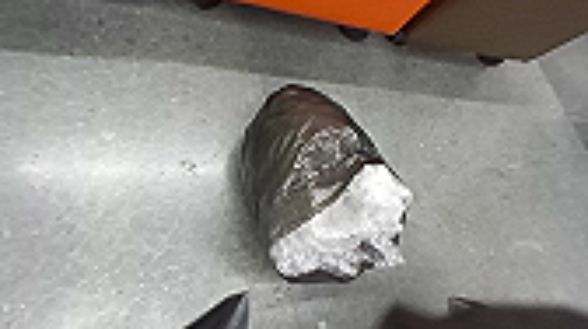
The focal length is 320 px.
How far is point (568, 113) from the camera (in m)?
1.421
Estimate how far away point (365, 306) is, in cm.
73.6
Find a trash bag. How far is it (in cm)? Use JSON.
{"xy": [302, 166], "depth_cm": 50.2}
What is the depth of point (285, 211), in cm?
47.9
